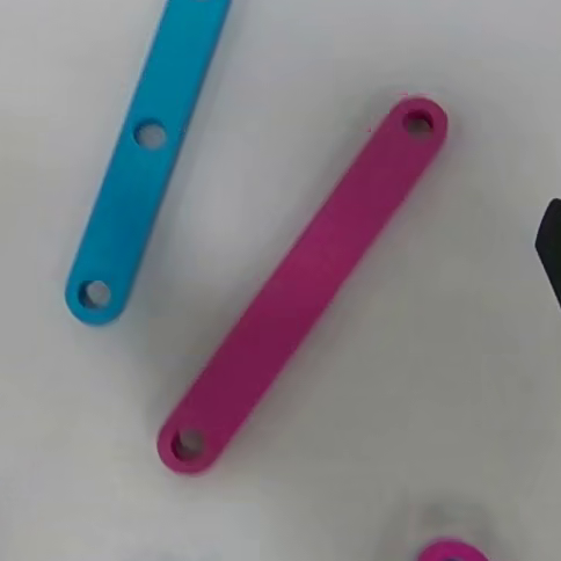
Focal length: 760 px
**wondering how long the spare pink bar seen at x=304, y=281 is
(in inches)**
Looks like 5.0 in.

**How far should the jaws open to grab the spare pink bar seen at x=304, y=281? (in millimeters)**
Looks like 17 mm.

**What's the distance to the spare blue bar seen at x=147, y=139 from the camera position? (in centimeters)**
Looks like 23.0 cm.

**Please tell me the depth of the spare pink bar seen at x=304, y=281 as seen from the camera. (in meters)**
It's 0.209 m away.

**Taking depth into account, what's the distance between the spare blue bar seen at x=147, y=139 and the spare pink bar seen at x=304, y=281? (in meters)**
Approximately 0.065 m.

